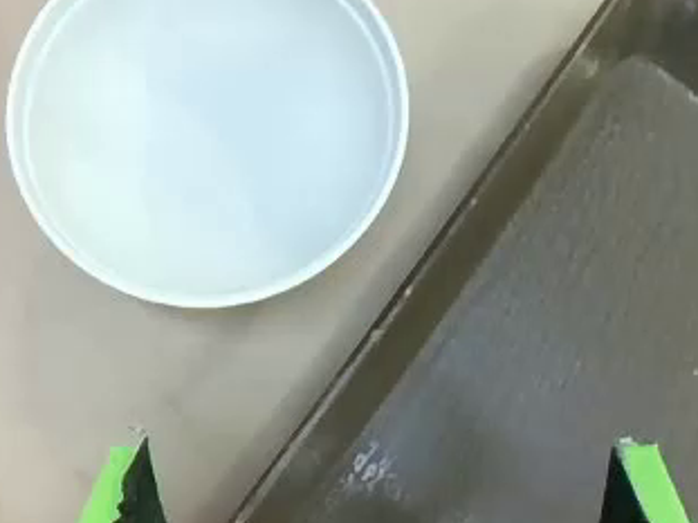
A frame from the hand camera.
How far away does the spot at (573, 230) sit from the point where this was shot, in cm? Maybe 27.2 centimetres.
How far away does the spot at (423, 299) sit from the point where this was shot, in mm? 247 millimetres.
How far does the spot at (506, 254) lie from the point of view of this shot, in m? 0.268 metres from the camera.
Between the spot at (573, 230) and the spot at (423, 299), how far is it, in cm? Just about 6.4 centimetres.
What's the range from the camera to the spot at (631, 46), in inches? The depth is 11.1 inches.
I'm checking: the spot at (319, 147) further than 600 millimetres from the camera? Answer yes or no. No.
